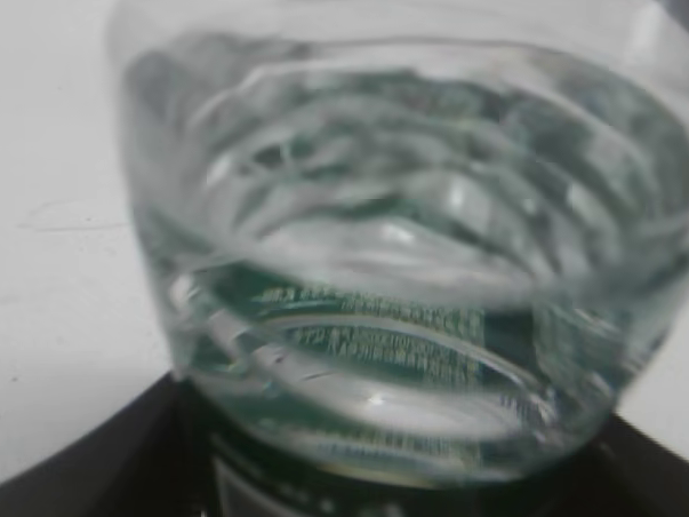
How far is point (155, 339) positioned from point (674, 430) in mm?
154

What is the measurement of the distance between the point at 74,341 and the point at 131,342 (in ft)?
0.057

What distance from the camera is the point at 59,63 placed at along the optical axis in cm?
30.2

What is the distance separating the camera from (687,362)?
182mm

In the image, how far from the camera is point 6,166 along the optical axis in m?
0.242

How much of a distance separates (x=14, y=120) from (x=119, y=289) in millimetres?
133

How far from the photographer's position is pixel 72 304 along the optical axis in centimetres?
18.7

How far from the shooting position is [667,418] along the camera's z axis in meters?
0.164

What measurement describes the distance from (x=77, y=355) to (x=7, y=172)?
0.113 meters

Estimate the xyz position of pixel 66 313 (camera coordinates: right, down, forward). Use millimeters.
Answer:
(-89, 18, 183)

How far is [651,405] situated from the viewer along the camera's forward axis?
0.550 ft

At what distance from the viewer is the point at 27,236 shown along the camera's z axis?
8.32 inches

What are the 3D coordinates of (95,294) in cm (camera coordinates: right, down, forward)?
(-8.3, 1.2, 19.0)

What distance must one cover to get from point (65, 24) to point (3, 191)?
5.99 inches

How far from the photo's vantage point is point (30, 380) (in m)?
0.163

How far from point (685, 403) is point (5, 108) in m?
0.307

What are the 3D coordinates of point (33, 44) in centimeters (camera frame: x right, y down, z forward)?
(-17.4, -12.0, 31.5)

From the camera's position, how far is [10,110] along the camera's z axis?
27.2 cm
